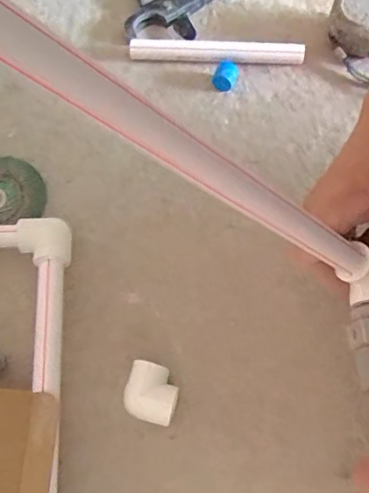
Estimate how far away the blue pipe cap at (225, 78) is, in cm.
51.8
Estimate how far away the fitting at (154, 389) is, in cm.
39.5
